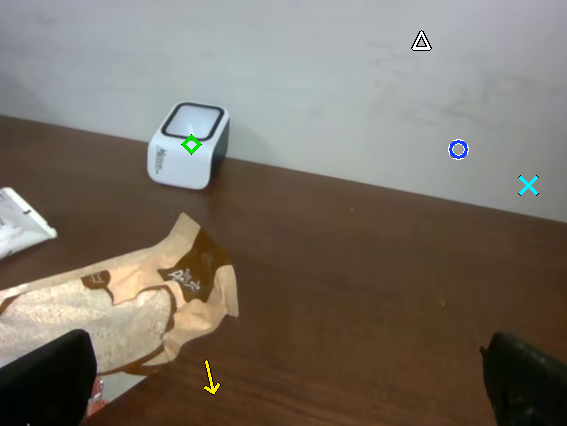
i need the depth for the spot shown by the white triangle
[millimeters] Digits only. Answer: 520
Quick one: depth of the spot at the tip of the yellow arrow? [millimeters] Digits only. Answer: 271
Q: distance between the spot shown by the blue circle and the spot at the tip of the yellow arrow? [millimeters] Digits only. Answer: 490
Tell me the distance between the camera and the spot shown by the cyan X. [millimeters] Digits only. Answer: 577
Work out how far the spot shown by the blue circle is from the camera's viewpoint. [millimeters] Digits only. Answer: 574
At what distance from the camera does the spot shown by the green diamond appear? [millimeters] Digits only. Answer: 517
